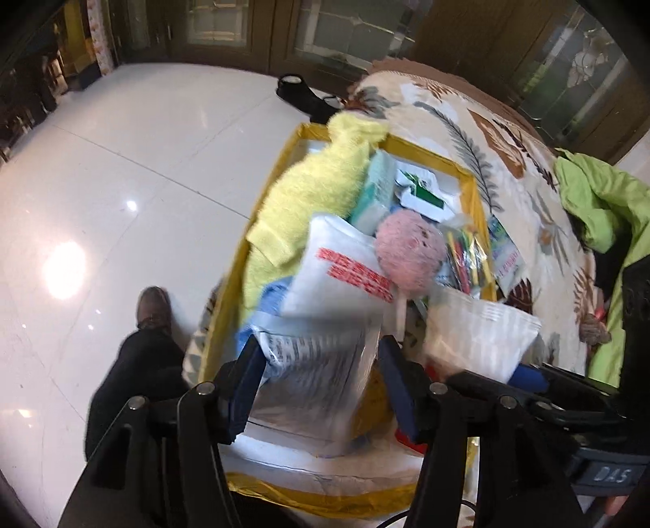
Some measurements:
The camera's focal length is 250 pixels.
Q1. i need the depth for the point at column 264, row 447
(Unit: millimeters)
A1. 143 millimeters

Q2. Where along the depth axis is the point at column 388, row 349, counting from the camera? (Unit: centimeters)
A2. 10 centimeters

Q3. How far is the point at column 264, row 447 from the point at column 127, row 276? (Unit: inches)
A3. 26 inches

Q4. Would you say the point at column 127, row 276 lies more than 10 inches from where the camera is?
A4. Yes

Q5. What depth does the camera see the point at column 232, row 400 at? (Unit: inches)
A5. 3 inches

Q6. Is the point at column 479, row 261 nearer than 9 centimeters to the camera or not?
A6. No

